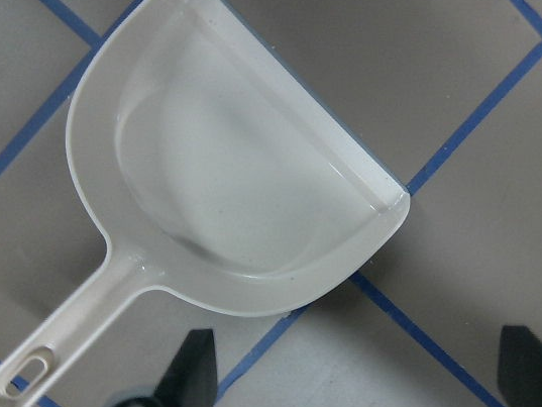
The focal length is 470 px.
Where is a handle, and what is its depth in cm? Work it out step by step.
Pixel: (124, 276)
Endpoints: (46, 320), (80, 355)
Span in the image = sqrt((80 - 46)^2 + (355 - 320)^2) = 49 px
True span ≈ 2.9 cm
Distance = focal length * true span / span in the image = 470 * 2.9 / 49 = 27.8 cm
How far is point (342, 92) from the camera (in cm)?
35.5
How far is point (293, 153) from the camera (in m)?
0.356
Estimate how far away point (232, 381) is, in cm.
38.0
